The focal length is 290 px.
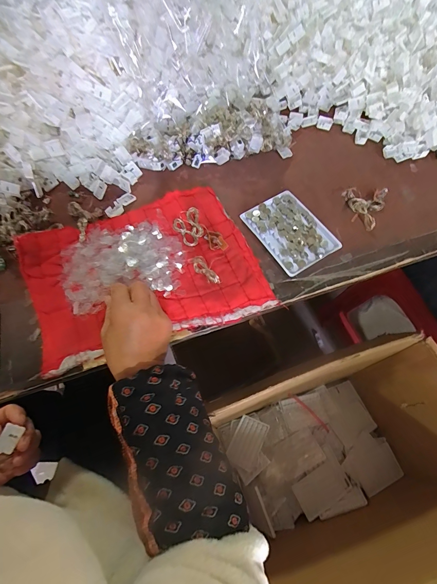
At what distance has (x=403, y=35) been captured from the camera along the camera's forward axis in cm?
51.6

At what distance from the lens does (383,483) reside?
0.799m

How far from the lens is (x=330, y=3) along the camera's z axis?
543 millimetres

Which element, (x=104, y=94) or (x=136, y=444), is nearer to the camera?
(x=136, y=444)

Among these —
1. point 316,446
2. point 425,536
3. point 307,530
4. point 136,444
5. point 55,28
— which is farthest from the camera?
point 316,446

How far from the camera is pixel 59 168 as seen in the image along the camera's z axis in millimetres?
499

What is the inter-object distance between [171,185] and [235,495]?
1.495 ft

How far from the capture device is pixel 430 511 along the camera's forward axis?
0.583m

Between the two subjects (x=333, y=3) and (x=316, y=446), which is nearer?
(x=333, y=3)

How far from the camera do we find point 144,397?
29.8 centimetres

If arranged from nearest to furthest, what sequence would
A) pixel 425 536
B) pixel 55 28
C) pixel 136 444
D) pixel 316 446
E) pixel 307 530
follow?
pixel 136 444
pixel 55 28
pixel 425 536
pixel 307 530
pixel 316 446

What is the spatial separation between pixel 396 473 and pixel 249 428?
43.0cm

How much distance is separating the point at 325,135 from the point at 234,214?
0.251m

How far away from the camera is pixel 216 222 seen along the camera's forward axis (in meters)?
0.441

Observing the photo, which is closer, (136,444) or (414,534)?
(136,444)

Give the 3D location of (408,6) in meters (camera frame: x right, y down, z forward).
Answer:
(0.349, -0.521, 0.525)

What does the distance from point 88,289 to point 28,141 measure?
28.4 cm

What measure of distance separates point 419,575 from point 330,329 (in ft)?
2.337

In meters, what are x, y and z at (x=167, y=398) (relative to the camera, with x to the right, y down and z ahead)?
(-0.053, 0.112, 0.302)

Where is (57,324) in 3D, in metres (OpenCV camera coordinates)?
(-0.214, 0.043, 0.382)

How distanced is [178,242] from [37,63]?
1.210 ft

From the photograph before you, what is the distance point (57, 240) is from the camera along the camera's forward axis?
0.428 m

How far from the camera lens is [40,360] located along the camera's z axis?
14.39 inches
